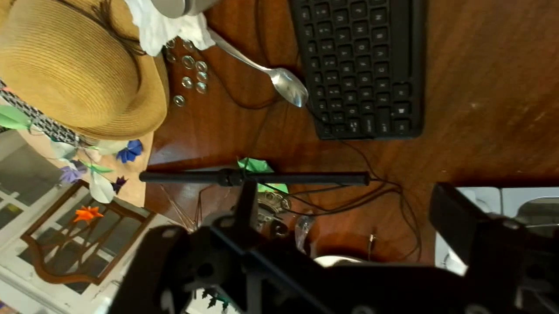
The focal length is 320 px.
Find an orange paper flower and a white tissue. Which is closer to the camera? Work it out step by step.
Orange paper flower: pixel (88, 213), depth: about 69.6 cm
White tissue: pixel (160, 27), depth: about 33.7 cm
Depths: 33.7 < 69.6
Answer: white tissue
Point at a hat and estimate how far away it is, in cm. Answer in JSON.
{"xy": [72, 70], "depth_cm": 41.1}
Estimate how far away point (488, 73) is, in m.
0.335
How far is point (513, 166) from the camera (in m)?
0.390
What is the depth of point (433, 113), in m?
0.387
